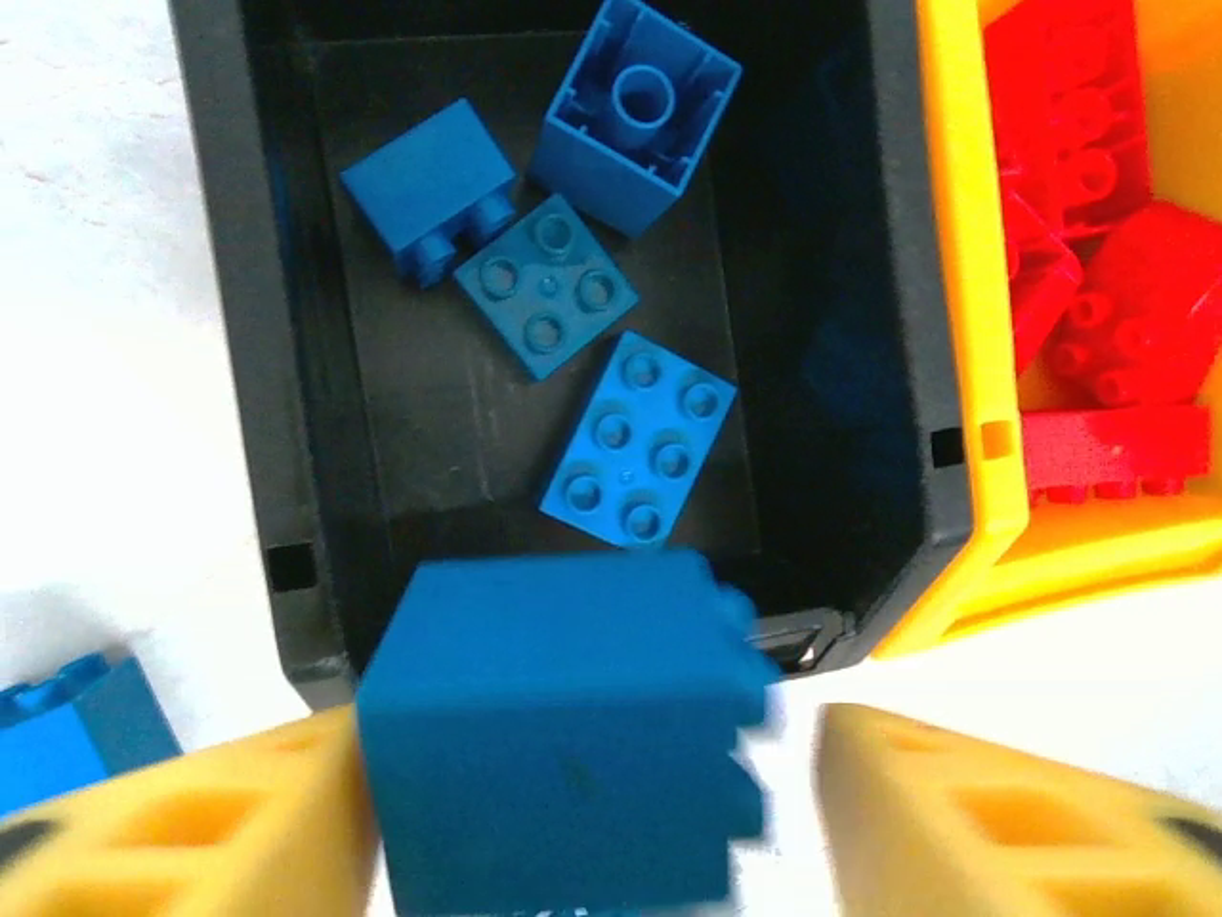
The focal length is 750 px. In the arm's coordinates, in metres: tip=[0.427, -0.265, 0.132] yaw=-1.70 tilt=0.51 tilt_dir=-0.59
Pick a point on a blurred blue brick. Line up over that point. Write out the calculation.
Blurred blue brick: at (564, 736)
Where the gripper would land: (606, 744)
Offset right in the picture ≈ -0.008 m
Offset up in the picture ≈ 0.008 m
Picture right, in the arm's axes = (cos(yaw), sin(yaw)) = (cos(-1.70), sin(-1.70)) = (-0.129, -0.992)
Picture up, in the arm's axes = (-sin(yaw), cos(yaw)) = (0.992, -0.129)
Move = offset right × picture right + offset up × picture up = -0.008 × (-0.129, -0.992) + 0.008 × (0.992, -0.129) = (0.009, 0.007) m
Target = tip + move = (0.427, -0.265) + (0.009, 0.007) = (0.436, -0.258) m
Distance to move = √(0.009² + 0.007²) = 0.011 m
Already lined up (within 0.02 m)? 0.011 < 0.02, so yes
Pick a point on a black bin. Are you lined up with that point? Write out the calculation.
Black bin: at (241, 287)
Where the gripper would land: (606, 744)
Offset right in the picture ≈ -0.047 m
Offset up in the picture ≈ 0.061 m
Picture right, in the arm's axes = (cos(yaw), sin(yaw)) = (cos(-1.70), sin(-1.70)) = (-0.129, -0.992)
Picture up, in the arm's axes = (-sin(yaw), cos(yaw)) = (0.992, -0.129)
Move = offset right × picture right + offset up × picture up = -0.047 × (-0.129, -0.992) + 0.061 × (0.992, -0.129) = (0.067, 0.039) m
Target = tip + move = (0.427, -0.265) + (0.067, 0.039) = (0.494, -0.226) m
Distance to move = √(0.067² + 0.039²) = 0.078 m
Lined up (within 0.02 m)? 0.078 ≥ 0.02, so no
